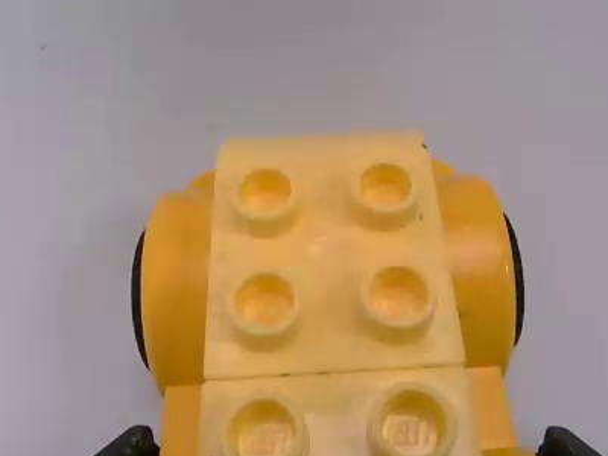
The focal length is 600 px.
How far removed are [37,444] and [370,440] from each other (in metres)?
0.069

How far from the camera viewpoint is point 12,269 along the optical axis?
0.126 metres

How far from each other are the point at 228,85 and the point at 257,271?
0.086 metres

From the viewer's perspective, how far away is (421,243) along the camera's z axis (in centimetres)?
8.1

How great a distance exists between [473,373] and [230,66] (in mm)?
102

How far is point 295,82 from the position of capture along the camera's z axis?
151mm

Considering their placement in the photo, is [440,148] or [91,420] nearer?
[91,420]

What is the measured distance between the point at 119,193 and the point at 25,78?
0.048 m

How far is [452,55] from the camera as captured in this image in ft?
0.505

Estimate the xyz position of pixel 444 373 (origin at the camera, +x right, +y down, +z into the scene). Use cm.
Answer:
(1.7, 1.8, 7.2)

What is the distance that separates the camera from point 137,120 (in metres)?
0.147

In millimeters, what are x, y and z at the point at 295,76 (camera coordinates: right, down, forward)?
(-2, -38, 152)

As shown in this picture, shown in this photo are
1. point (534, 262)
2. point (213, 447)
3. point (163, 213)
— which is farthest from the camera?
point (534, 262)

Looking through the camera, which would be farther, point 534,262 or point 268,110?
point 268,110

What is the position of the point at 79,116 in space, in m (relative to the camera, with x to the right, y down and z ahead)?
(-0.054, -0.027, 0.149)

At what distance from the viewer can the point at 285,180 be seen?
0.283ft

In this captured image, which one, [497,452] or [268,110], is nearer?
[497,452]

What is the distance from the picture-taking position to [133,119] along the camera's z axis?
0.483ft

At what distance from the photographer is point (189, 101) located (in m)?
0.150

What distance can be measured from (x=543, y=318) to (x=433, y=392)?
5.5 centimetres

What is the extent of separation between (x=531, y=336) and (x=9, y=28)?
156 millimetres

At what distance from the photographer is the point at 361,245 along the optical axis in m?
0.081

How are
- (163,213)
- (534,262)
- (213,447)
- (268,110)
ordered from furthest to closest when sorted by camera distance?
(268,110)
(534,262)
(163,213)
(213,447)
